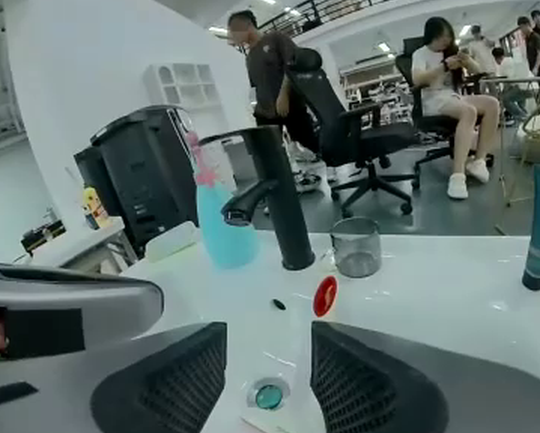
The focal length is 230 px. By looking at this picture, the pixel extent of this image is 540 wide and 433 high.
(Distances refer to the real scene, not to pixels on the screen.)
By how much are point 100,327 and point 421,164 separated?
2.251 meters

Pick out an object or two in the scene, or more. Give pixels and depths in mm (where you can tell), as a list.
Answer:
- drain [266,396]: 150 mm
- squeegee [283,421]

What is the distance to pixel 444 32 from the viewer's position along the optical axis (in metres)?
1.058

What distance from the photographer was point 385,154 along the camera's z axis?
1179 millimetres

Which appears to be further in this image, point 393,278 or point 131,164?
point 131,164

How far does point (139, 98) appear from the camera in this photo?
2.324 meters

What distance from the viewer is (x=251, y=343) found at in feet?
0.675

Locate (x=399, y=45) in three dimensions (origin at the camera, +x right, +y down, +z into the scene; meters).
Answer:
(3.013, -3.935, 4.062)

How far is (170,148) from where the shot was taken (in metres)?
1.433

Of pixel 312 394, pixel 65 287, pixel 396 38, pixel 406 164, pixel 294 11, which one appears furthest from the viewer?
pixel 294 11

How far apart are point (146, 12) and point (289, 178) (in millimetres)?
3836

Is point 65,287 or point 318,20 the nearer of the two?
point 65,287

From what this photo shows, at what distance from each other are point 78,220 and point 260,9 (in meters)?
6.697

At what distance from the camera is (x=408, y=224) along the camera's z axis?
3.554 ft

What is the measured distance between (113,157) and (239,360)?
1671mm

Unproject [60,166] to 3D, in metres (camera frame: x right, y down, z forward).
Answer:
(-1.464, -0.345, 1.226)

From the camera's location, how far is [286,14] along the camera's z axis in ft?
15.324

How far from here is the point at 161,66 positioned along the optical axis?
7.713ft
